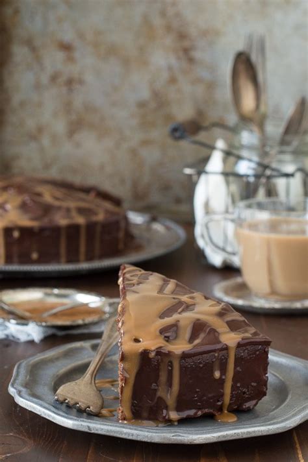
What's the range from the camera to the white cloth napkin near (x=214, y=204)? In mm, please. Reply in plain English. The white cloth napkin near (x=214, y=204) appears at a camera distance of 1187 mm.
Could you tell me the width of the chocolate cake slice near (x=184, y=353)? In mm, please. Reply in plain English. From the image, the width of the chocolate cake slice near (x=184, y=353) is estimated at 91 mm.
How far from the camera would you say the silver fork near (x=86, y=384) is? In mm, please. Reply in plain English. From where the picture was taken, the silver fork near (x=86, y=384) is about 762 mm away.
